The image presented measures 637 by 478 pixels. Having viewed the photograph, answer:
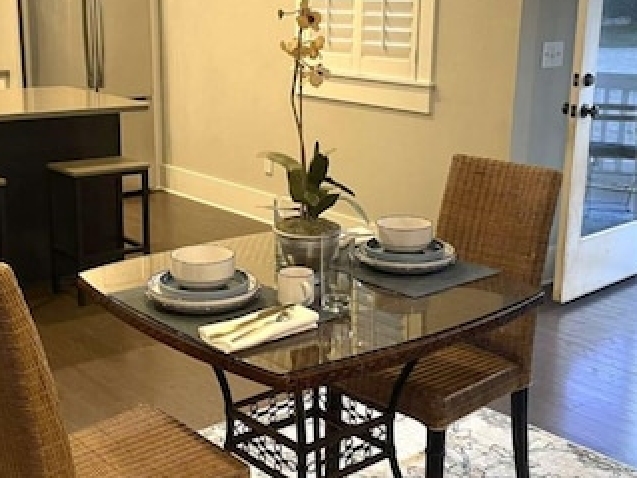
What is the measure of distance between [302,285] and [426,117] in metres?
2.89

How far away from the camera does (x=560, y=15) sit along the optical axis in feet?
14.9

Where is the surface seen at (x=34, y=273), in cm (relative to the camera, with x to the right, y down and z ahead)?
(-148, 18, 484)

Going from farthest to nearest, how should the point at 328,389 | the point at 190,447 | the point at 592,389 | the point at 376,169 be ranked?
1. the point at 376,169
2. the point at 592,389
3. the point at 328,389
4. the point at 190,447

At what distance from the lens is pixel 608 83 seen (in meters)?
4.62

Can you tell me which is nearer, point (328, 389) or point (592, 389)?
point (328, 389)

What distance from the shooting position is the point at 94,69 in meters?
6.37

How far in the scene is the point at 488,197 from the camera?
2.85 metres

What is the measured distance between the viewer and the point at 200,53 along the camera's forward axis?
646 centimetres

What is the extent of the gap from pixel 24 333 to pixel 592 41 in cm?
342

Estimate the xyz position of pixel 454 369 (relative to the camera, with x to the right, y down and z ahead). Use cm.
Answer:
(38, 36, 262)

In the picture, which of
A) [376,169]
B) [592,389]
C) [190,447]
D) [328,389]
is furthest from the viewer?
[376,169]

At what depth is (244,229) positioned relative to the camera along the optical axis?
19.5 ft

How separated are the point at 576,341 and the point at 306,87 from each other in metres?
2.31

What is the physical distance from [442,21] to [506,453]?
2375 mm

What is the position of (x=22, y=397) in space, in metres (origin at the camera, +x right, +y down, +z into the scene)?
(-0.55, 0.29, 1.72)

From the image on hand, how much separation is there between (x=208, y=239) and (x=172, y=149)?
1.44 meters

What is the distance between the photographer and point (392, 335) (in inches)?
80.4

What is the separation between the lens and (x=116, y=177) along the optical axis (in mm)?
4779

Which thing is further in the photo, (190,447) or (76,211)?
(76,211)

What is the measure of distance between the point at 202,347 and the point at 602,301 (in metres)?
3.28

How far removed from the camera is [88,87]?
6387 mm

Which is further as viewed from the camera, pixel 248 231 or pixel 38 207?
pixel 248 231
